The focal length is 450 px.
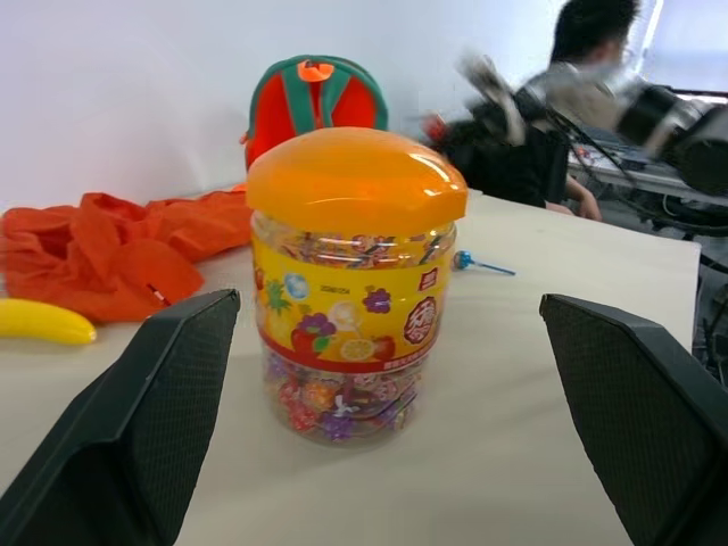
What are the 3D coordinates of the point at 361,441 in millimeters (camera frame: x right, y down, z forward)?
(-1, 115, 304)

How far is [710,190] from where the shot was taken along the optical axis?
40.8 cm

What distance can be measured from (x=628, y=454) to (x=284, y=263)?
196 mm

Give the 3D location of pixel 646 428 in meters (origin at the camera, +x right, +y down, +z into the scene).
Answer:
(0.043, 0.024, 0.067)

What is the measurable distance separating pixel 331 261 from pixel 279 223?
3.5 centimetres

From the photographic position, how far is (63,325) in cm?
37.4

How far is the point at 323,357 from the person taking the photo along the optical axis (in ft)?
0.859

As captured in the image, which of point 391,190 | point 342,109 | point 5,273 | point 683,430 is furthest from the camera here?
point 342,109

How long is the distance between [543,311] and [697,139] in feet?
1.378

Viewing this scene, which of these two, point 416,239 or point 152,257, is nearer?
point 416,239

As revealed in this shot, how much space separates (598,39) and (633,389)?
4.274 ft

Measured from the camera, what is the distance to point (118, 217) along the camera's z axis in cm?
51.6

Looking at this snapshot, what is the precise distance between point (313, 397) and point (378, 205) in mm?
136

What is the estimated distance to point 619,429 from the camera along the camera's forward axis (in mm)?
73

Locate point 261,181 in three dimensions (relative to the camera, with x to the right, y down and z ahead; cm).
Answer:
(-5.5, -5.0, 24.2)

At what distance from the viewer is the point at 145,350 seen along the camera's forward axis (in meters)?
0.068

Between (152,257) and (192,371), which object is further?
(152,257)

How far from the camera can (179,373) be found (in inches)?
2.73

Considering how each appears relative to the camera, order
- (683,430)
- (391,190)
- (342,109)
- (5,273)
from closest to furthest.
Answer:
(683,430)
(391,190)
(5,273)
(342,109)

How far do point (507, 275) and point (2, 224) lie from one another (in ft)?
1.817

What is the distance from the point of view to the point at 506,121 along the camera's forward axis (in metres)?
0.498

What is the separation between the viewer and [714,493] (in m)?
0.057

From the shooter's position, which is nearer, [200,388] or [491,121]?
[200,388]
